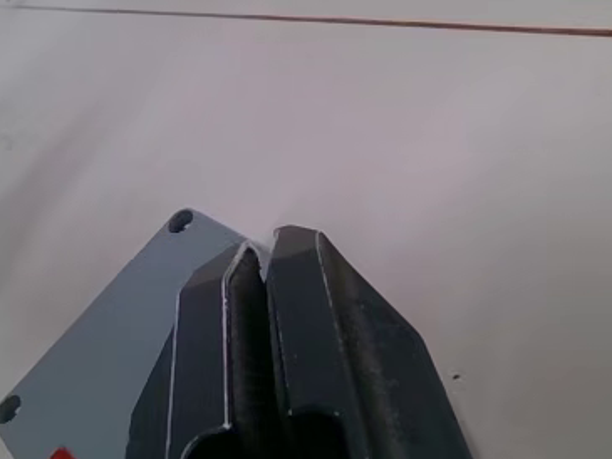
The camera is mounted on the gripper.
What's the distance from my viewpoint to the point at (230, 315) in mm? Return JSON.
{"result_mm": 74}

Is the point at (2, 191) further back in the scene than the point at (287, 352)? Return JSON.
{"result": true}

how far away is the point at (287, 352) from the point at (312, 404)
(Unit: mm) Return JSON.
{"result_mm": 7}

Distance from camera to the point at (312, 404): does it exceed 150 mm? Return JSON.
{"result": false}

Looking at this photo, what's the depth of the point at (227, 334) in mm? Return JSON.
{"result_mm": 72}

